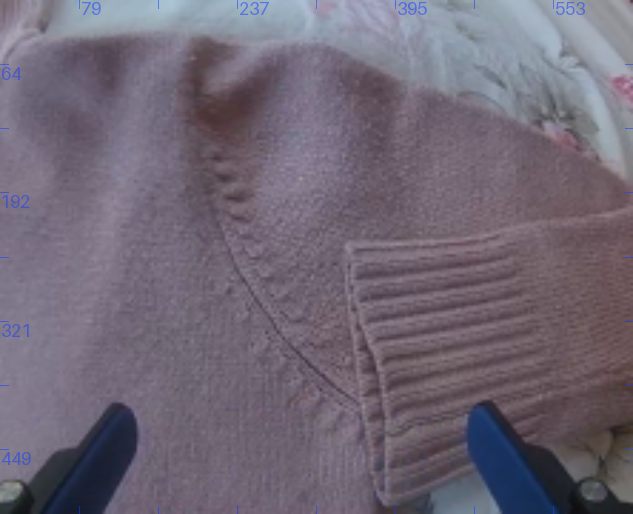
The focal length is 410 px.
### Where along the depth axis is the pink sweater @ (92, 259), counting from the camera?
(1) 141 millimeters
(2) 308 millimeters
(1)

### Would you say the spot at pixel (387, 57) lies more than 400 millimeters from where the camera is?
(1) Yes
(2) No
(2)

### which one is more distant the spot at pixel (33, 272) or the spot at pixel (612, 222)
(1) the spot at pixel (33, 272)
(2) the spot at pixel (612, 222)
(2)

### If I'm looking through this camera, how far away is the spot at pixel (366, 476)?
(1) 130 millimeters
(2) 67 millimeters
(1)

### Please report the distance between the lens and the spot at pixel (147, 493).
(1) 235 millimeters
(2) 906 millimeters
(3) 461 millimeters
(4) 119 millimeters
(4)

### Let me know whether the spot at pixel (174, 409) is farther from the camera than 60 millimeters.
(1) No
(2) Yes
(2)

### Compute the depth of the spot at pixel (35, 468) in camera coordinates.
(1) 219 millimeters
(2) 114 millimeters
(2)

